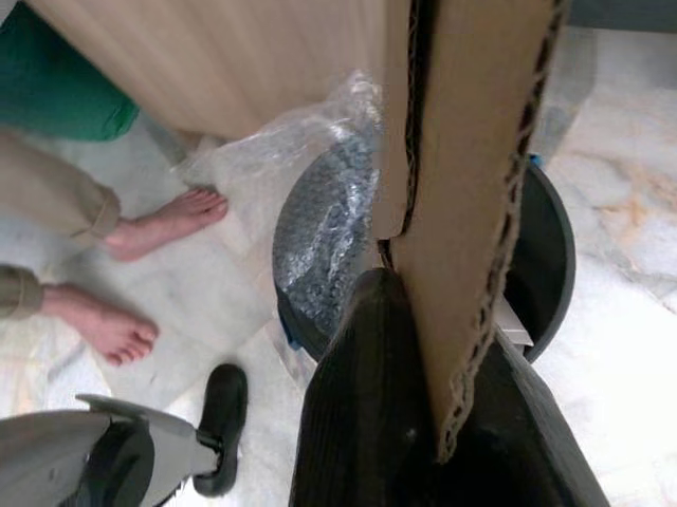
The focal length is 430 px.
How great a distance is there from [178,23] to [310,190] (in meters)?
0.226

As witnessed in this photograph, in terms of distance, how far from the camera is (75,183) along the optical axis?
59.0cm

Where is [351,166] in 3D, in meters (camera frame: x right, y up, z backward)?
(0.013, 0.087, -0.439)

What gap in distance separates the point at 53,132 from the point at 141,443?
2.527ft

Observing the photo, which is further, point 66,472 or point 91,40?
point 91,40

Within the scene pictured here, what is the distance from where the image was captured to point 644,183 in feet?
2.121

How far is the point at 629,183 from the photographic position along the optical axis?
25.60 inches

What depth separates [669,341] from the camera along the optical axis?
587 mm

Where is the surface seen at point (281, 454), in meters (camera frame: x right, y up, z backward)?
(-0.087, -0.312, -0.653)

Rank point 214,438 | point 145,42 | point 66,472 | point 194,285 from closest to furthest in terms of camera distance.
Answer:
point 66,472 < point 145,42 < point 214,438 < point 194,285

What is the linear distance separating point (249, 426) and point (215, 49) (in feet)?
1.774

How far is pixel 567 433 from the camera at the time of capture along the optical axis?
0.065 metres

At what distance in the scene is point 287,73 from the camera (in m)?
0.479

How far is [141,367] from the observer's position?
74.0 cm

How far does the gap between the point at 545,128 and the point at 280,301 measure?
0.540 metres

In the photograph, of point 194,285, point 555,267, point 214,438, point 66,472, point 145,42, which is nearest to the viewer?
point 66,472

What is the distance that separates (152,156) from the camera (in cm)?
85.7

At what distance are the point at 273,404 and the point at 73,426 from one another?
1.253ft

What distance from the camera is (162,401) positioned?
0.716 metres

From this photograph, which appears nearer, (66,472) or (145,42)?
(66,472)

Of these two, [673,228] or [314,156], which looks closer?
[314,156]

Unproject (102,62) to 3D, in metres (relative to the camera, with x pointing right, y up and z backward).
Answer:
(-0.322, 0.257, -0.578)

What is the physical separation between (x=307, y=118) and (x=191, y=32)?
0.527 ft
